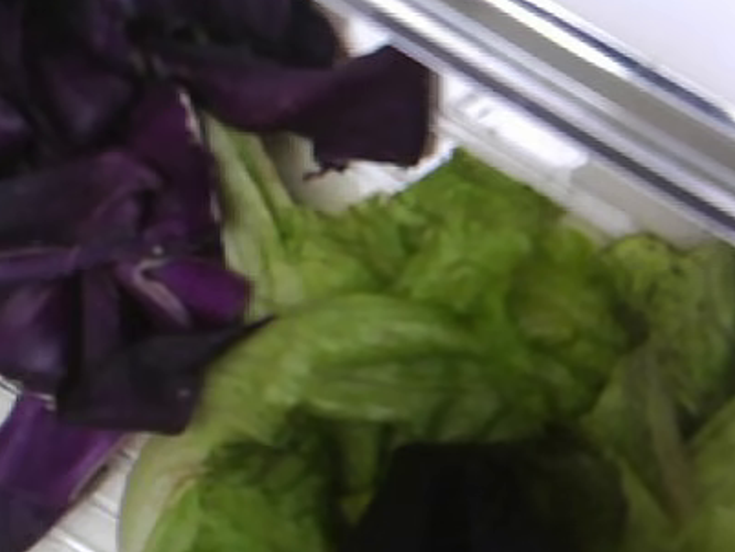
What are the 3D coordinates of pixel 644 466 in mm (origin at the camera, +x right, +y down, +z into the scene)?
(34, 24, 108)

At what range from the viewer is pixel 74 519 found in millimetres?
165

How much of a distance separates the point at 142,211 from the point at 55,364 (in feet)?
0.097

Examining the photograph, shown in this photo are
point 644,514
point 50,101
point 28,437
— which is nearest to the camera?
point 644,514

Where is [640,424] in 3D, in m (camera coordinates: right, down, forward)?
(0.035, 0.019, 0.111)

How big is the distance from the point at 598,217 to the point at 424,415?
0.035 meters

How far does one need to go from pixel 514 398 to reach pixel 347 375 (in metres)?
0.022

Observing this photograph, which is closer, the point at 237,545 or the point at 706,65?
the point at 706,65

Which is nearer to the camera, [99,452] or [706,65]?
[706,65]

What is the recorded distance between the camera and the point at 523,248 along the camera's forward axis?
0.111 metres

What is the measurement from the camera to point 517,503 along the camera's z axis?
99 millimetres

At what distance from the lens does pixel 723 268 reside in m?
0.114

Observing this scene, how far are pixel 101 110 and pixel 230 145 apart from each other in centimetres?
1.8

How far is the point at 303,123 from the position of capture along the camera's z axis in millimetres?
120

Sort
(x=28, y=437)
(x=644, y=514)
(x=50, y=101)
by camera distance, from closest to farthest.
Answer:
(x=644, y=514)
(x=50, y=101)
(x=28, y=437)

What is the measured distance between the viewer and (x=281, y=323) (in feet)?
0.400

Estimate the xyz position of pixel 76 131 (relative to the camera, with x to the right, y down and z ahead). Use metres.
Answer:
(-0.039, -0.020, 0.127)

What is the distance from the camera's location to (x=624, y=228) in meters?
0.118

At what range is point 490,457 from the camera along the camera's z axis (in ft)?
0.368

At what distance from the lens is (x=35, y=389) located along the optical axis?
0.485 ft

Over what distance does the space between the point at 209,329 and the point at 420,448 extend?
3.5 cm

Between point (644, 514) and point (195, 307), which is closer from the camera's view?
point (644, 514)

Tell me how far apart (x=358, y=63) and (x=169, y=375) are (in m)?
0.051
